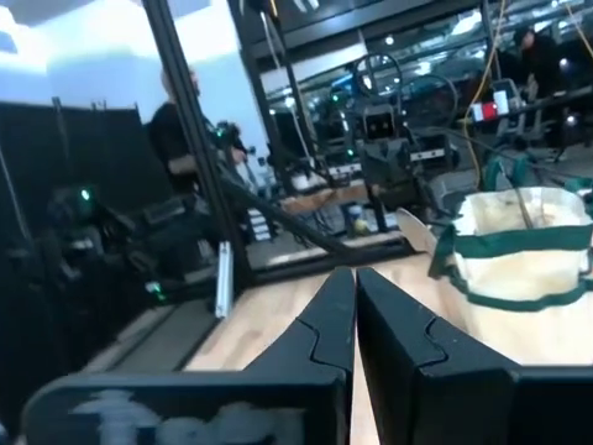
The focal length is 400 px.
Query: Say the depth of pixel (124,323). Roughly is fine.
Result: Approx. 10 feet
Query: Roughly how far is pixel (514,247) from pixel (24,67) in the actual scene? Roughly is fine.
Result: Approx. 12 feet
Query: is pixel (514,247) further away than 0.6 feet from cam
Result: Yep
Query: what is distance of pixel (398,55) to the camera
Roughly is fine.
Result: Approx. 14 feet
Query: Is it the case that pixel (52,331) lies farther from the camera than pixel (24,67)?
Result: Nope
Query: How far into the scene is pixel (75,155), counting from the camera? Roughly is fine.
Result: Approx. 10 feet
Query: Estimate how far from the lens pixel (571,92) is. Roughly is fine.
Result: Approx. 13 feet
